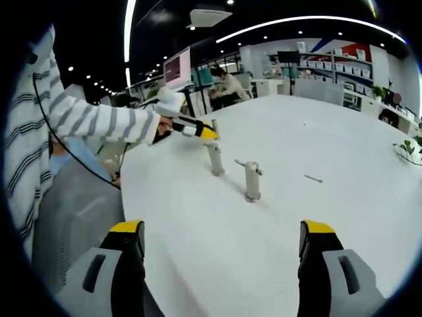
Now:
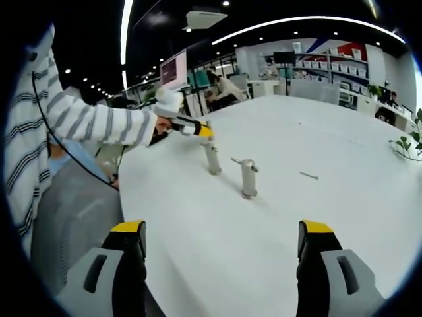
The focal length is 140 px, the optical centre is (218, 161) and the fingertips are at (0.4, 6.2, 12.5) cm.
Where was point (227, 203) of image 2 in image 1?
[230, 205]
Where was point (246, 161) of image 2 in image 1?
[251, 164]
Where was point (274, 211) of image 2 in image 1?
[277, 214]
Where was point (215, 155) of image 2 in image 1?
[219, 156]
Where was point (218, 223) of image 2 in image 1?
[221, 225]
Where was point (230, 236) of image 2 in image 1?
[232, 238]
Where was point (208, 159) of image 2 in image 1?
[211, 160]
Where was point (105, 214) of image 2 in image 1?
[106, 213]
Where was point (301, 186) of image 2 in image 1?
[304, 189]
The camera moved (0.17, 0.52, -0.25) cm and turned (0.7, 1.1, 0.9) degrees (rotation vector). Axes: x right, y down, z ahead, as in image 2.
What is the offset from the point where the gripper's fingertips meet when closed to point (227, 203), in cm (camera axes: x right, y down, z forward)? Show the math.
Match in image 1: (230, 205)
Lens distortion: small
With the camera's turn undone = (230, 205) rotated by (-0.7, -1.1, -0.9) degrees = (228, 207)
Shift in y = 207 − 203 = 4 px, too small to triangulate
Depth ≈ 22.1 cm
Right of the camera ≈ 1.5 cm
Down from the camera ≈ 6.9 cm
From the fingertips = (right, down, depth) − fingertips = (1.5, 6.9, 22.1) − (0.4, 6.2, 12.5) = (1.1, 0.7, 9.6) cm
Is that point where the fingertips would close? no
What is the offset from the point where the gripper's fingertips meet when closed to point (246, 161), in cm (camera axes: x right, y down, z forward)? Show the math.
Match in image 1: (251, 164)
Lens distortion: small
With the camera's turn undone = (251, 164) rotated by (-0.7, -1.1, -0.9) degrees = (248, 165)
Shift in y = 165 − 161 = 4 px, too small to triangulate
Depth ≈ 19.3 cm
Right of the camera ≈ 4.1 cm
Down from the camera ≈ 0.1 cm
From the fingertips = (right, down, depth) − fingertips = (4.1, 0.1, 19.3) − (0.4, 6.2, 12.5) = (3.7, -6.1, 6.8) cm
Is that point where the fingertips would close? no
